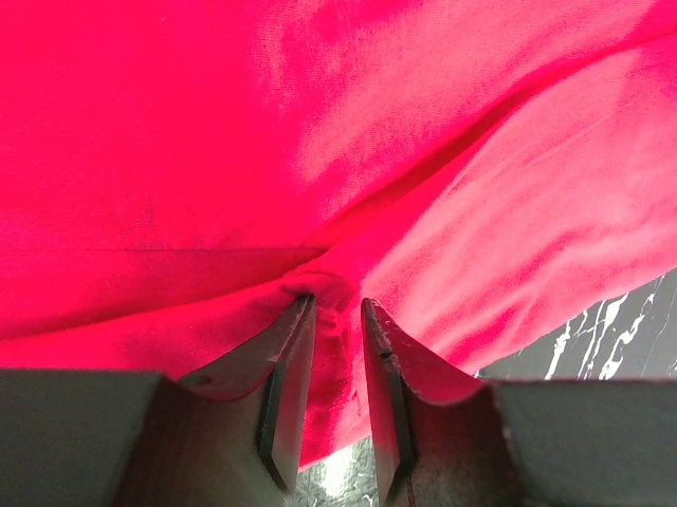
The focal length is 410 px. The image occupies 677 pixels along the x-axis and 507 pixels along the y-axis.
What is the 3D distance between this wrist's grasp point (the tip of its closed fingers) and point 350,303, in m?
0.006

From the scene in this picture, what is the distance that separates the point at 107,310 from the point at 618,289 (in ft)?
0.84

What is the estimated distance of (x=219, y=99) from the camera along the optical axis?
0.11 meters

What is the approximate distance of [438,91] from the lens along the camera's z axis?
139 millimetres

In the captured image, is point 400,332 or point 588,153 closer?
point 400,332

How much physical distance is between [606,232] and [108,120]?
0.759ft

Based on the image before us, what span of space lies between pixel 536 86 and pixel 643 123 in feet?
0.26

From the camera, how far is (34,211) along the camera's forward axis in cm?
10.2

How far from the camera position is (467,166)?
0.15m

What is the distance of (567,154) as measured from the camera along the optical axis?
0.595ft

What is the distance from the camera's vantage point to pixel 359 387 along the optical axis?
0.17 metres

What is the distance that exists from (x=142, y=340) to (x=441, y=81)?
12.7 centimetres

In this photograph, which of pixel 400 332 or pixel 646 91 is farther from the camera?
pixel 646 91

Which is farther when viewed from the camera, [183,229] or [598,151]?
[598,151]

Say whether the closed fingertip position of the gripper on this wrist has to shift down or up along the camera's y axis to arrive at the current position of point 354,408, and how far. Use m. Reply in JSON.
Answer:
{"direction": "down", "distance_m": 0.043}

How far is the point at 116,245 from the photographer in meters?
0.11

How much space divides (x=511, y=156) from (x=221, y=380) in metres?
0.14

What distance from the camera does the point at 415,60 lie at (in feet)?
0.43

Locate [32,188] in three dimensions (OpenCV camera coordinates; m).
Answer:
(-0.075, -0.017, 0.100)

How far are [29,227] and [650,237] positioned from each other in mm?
292

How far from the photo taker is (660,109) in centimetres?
19.7

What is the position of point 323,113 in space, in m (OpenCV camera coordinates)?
(-0.005, -0.043, 0.122)

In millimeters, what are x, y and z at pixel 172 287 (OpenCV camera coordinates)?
(-50, 9, 124)

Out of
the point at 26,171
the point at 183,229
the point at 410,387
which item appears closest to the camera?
the point at 410,387

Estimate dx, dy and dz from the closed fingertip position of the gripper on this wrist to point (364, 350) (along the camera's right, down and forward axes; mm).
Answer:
(11, 15, 2)

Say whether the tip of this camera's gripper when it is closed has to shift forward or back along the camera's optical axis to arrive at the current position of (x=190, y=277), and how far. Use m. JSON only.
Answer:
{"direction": "back", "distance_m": 0.024}

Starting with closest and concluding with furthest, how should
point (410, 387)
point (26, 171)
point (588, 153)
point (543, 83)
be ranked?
1. point (410, 387)
2. point (26, 171)
3. point (543, 83)
4. point (588, 153)
